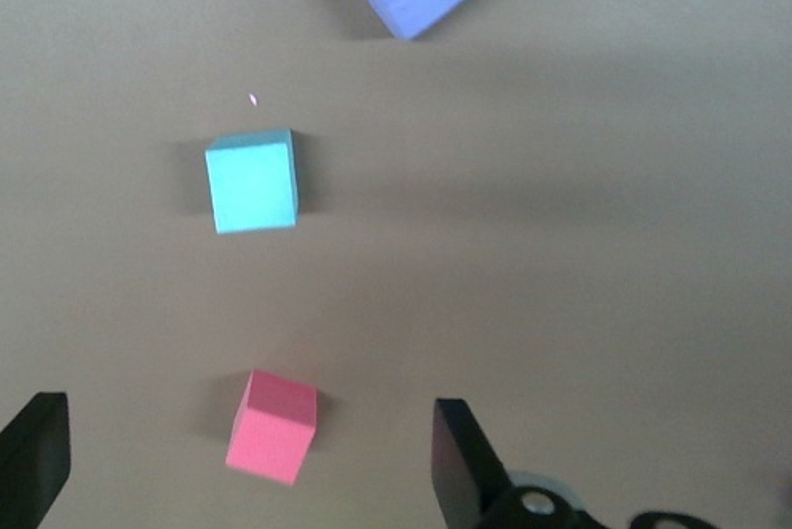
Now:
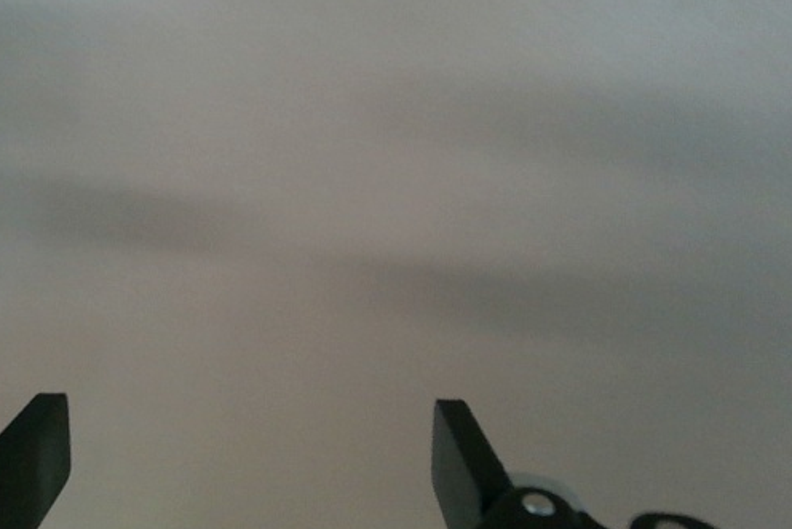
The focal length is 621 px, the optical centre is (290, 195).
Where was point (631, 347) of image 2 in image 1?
[745, 272]
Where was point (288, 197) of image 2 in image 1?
[533, 204]
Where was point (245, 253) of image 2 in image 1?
[505, 242]
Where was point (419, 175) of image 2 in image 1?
[613, 182]
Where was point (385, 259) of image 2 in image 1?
[593, 236]
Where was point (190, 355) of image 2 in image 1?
[468, 312]
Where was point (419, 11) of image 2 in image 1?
[612, 88]
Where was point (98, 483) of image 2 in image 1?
[400, 408]
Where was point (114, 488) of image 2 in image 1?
[412, 410]
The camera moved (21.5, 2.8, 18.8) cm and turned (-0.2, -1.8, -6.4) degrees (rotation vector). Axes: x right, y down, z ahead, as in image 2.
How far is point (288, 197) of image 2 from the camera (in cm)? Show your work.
In image 1: (533, 204)
Lens distortion: small
Without the rotation = (533, 204) rotated by (0.2, 1.8, 6.4) degrees = (553, 230)
Shift in x = 553 - 288 = 265 px
Pixels from centre = 553 - 290 = 263 px
Depth = (focal length * move right - pixels from centre * move ahead) / shift = (621 * 21.5 - 263 * 18.8) / 265 = (13351.5 - 4944.4) / 265 = 8407.1 / 265 = 31.7 cm
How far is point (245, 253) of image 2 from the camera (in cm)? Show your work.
In image 1: (505, 242)
Lens distortion: small
Without the rotation = (505, 242) rotated by (0.2, 1.8, 6.4) degrees = (520, 265)
Shift in x = 520 - 245 = 275 px
Pixels from centre = 520 - 290 = 230 px
Depth = (focal length * move right - pixels from centre * move ahead) / shift = (621 * 21.5 - 230 * 18.8) / 275 = (13351.5 - 4324) / 275 = 9027.5 / 275 = 32.8 cm
